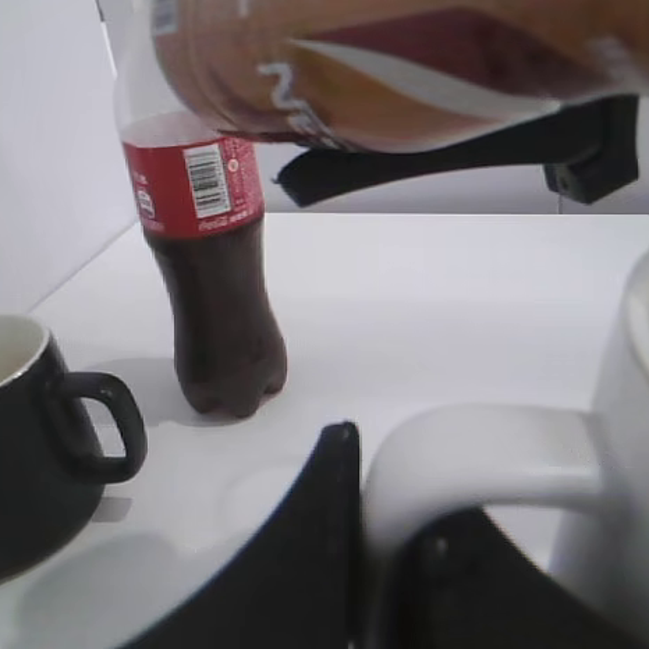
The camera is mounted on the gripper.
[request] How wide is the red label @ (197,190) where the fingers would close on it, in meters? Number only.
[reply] 0.059
